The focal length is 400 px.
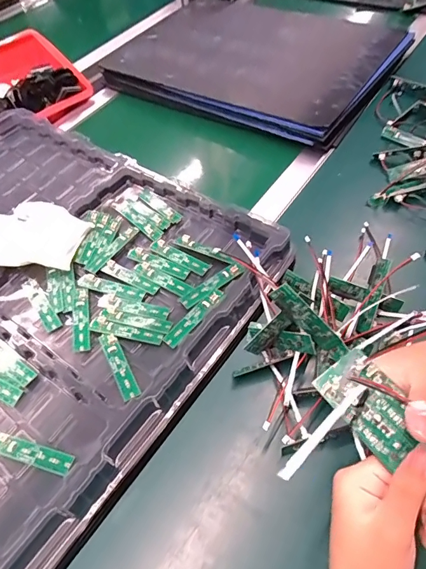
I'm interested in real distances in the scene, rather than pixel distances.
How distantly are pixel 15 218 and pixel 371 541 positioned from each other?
540mm

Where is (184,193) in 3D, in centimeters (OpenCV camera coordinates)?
(-3.8, -11.8, 52.8)

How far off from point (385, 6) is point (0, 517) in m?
1.176

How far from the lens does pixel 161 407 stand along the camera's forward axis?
0.382 meters

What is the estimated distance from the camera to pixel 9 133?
670mm

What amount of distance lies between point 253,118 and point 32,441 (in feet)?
1.812

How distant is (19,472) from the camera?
0.365m

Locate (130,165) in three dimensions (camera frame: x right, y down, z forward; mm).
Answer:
(-117, -167, 569)

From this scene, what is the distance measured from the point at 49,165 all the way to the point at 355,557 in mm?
615

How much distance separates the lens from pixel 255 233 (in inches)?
19.31

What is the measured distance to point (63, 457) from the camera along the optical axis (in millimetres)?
363

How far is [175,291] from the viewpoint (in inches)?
18.39

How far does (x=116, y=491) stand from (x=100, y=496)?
0.056ft

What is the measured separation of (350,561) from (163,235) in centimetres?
38.6

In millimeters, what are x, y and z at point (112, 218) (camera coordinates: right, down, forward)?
(-134, -88, 540)

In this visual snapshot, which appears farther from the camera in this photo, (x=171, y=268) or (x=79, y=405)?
(x=171, y=268)

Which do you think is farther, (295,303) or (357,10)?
(357,10)

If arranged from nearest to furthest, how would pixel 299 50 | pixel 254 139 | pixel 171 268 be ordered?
pixel 171 268
pixel 254 139
pixel 299 50

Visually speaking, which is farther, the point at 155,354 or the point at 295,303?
the point at 155,354

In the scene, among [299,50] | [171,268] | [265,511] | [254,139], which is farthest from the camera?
[299,50]

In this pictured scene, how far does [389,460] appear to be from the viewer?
0.262m

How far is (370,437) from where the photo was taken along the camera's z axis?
0.269 metres

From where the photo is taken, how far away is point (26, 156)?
0.643 metres
